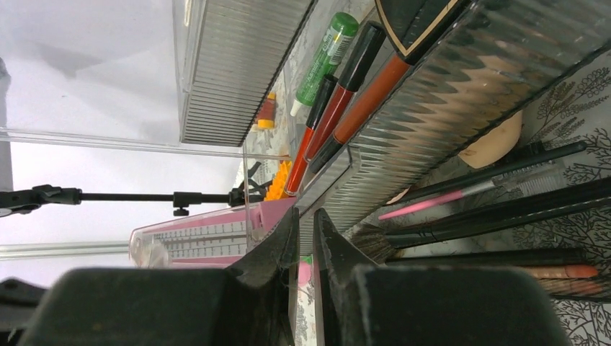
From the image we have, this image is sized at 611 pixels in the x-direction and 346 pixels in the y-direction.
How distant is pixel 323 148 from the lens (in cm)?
20.6

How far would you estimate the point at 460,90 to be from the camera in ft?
0.354

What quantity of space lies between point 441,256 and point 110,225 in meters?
0.922

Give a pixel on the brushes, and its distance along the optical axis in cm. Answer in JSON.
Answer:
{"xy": [496, 213], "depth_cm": 16.9}

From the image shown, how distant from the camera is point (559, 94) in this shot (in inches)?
5.85

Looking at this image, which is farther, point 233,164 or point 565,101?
point 233,164

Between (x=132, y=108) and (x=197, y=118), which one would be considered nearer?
(x=197, y=118)

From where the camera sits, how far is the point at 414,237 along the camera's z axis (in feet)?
0.724

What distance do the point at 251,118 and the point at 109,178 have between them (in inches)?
24.62

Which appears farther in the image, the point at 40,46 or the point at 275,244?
the point at 40,46

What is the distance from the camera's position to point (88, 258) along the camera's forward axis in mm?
893

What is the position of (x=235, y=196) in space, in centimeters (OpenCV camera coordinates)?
(-11.2, 3.1, 48.2)

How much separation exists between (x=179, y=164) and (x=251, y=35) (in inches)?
25.25

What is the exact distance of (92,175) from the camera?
70.5 cm

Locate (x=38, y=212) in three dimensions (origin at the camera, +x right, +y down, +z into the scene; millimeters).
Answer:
(-660, 87, 754)

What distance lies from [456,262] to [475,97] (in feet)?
0.385

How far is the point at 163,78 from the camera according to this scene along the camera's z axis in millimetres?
555

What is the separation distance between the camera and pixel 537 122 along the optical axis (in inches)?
6.17
